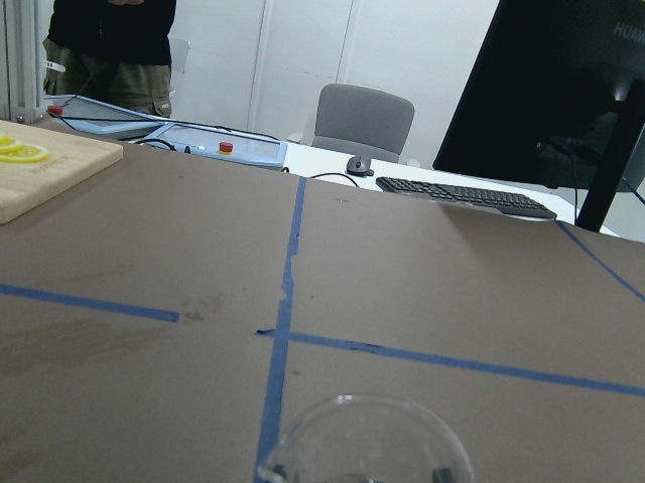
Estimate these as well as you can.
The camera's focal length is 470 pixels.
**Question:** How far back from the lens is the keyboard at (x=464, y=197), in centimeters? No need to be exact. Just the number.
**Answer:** 110

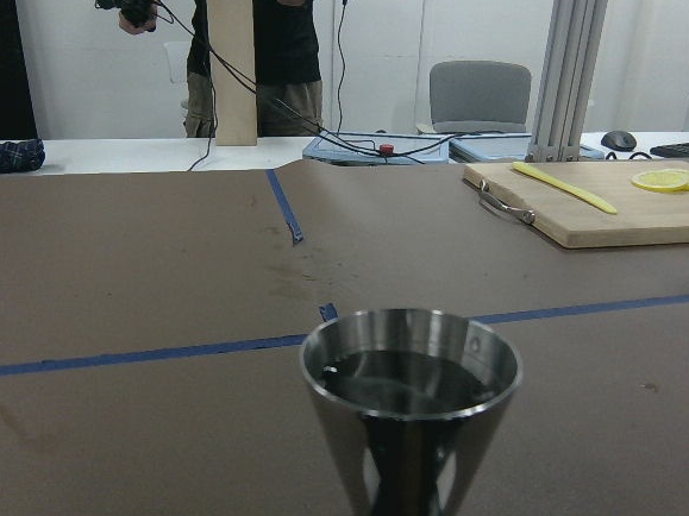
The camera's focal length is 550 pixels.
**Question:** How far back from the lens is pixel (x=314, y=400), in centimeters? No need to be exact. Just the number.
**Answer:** 15

